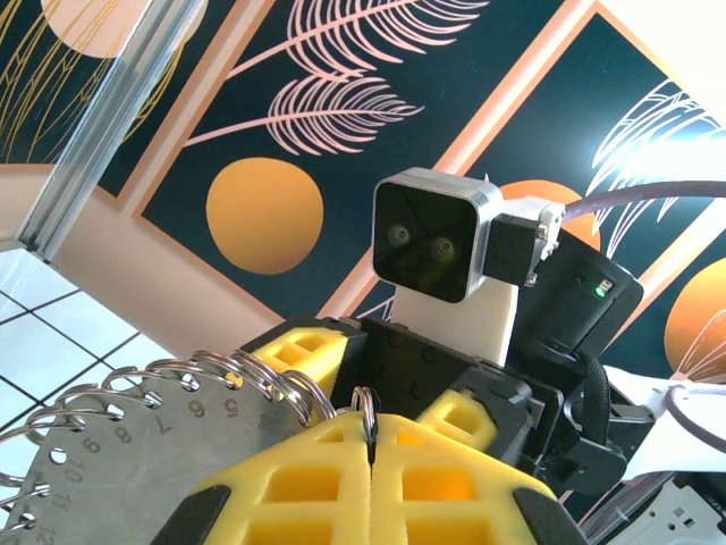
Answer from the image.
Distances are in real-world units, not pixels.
| the spot at pixel (708, 242)–the spot at pixel (51, 175) distance | 958mm |
| the spot at pixel (708, 242) camera distance | 655mm |
| depth gap the spot at pixel (51, 175) vs the spot at pixel (545, 360) | 405mm |
| point-to-point distance the spot at pixel (633, 176)–the spot at pixel (545, 360) | 536mm |
